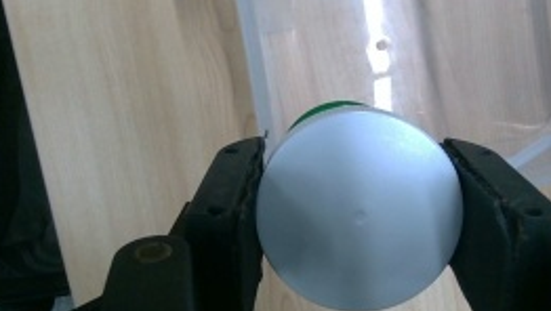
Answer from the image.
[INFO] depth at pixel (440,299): 29.1 centimeters
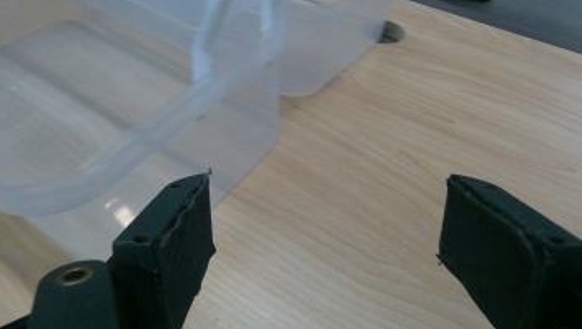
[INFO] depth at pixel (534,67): 36.8 centimeters
